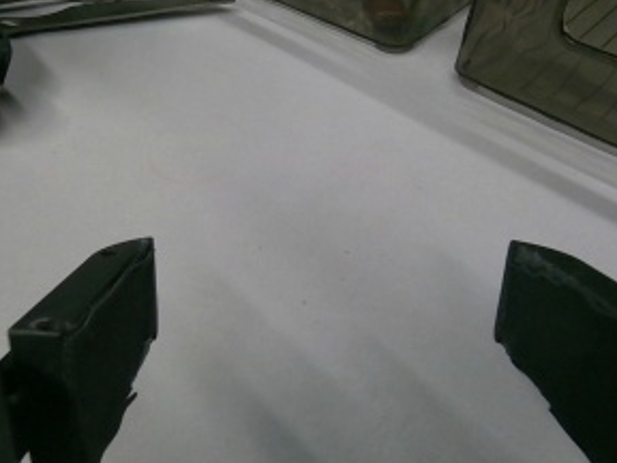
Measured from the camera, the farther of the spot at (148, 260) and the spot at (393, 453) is the spot at (393, 453).
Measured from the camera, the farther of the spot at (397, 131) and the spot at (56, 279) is the spot at (397, 131).
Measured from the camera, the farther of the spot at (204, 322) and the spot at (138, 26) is the spot at (138, 26).
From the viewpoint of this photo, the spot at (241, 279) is 14.5 centimetres away.
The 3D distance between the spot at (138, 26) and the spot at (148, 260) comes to 20.6 centimetres.
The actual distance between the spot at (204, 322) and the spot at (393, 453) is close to 6.2 centimetres.
